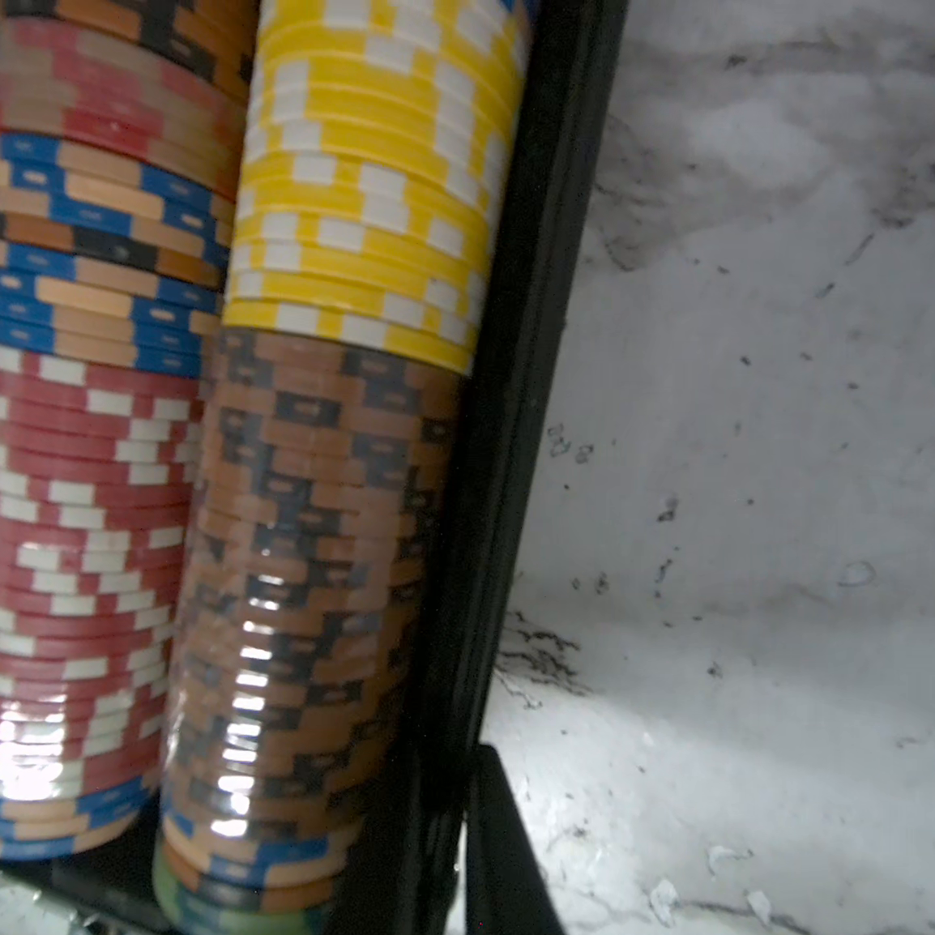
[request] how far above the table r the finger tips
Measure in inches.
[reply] 0.8
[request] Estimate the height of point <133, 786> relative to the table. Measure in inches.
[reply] 1.4
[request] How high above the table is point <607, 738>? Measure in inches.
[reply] 0.0
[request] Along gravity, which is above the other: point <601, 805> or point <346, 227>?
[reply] point <346, 227>
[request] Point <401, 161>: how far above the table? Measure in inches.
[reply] 1.7
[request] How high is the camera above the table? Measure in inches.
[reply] 4.3
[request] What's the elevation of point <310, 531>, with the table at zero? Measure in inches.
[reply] 1.8
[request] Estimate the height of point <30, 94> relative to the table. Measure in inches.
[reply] 1.8
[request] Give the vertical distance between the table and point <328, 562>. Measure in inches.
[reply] 1.8
